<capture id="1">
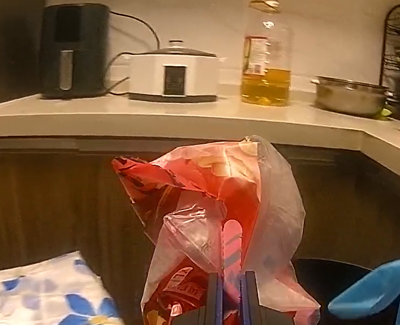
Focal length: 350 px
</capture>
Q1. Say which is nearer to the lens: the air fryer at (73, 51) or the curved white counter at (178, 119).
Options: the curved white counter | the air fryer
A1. the curved white counter

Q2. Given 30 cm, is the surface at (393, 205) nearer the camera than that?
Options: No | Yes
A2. No

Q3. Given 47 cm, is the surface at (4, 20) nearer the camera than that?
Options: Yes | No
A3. No

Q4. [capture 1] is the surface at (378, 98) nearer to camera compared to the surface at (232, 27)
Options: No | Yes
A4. Yes

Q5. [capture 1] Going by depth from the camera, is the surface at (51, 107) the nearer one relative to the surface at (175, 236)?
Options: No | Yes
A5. No

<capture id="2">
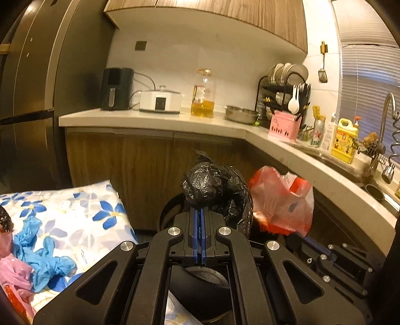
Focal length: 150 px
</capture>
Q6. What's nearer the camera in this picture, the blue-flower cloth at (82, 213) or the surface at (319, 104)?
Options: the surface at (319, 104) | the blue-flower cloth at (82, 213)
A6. the blue-flower cloth at (82, 213)

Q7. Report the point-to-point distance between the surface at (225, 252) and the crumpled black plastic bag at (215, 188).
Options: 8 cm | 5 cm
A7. 5 cm

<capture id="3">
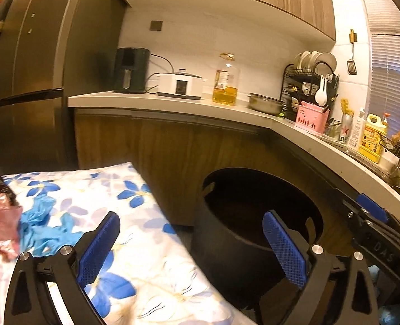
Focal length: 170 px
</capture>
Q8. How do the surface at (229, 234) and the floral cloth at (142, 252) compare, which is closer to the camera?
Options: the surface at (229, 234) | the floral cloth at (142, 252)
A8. the surface at (229, 234)

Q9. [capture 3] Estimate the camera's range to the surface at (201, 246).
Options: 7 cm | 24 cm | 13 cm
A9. 24 cm

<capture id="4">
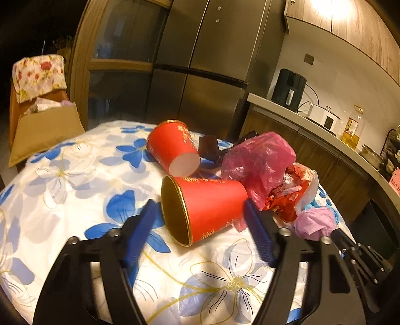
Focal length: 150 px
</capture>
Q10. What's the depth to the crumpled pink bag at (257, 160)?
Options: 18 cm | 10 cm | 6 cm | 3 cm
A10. 18 cm

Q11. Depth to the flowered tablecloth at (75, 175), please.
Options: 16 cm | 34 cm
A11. 16 cm

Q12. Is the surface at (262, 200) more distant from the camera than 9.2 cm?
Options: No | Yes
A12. Yes

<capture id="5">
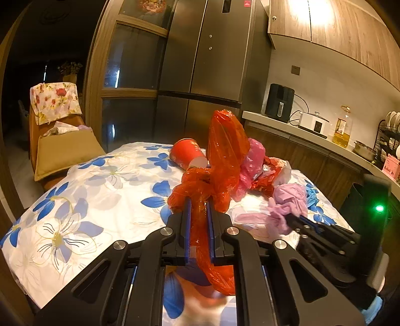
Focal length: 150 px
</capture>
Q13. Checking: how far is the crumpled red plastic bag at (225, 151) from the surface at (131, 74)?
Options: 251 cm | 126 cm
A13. 126 cm

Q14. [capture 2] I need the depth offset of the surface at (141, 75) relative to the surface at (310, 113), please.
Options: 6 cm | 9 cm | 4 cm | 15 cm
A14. 15 cm

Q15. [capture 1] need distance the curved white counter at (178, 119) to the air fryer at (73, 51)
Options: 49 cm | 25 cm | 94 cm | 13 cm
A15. 49 cm

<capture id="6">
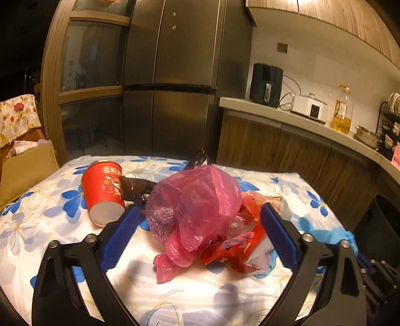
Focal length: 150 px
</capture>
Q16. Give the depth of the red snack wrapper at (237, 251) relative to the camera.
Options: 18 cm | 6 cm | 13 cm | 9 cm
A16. 13 cm

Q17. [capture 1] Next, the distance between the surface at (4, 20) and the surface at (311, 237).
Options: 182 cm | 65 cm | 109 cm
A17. 109 cm

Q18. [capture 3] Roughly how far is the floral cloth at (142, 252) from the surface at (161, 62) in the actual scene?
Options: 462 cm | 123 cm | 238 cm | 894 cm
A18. 123 cm

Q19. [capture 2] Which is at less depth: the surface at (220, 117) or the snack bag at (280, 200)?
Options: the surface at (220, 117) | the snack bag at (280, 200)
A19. the snack bag at (280, 200)

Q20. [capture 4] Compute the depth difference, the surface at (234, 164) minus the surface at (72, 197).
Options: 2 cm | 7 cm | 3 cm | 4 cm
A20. 7 cm

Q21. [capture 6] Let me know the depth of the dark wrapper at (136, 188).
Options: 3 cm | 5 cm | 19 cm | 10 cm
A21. 19 cm

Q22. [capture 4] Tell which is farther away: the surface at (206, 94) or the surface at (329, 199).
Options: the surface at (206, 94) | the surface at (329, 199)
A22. the surface at (206, 94)

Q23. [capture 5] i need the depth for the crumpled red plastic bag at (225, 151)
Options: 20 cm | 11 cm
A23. 11 cm

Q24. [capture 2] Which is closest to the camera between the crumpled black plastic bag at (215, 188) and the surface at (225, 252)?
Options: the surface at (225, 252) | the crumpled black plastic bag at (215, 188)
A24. the surface at (225, 252)

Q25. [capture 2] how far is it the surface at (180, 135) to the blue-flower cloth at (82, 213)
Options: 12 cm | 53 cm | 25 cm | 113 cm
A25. 53 cm

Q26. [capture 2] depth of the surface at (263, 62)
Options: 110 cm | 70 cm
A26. 110 cm

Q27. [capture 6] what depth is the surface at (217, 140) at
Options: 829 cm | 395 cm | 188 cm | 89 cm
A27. 89 cm

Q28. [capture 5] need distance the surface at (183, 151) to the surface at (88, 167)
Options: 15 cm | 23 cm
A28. 23 cm

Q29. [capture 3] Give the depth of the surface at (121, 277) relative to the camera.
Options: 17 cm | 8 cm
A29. 17 cm

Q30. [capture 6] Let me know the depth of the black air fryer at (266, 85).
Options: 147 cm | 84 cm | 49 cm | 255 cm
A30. 84 cm

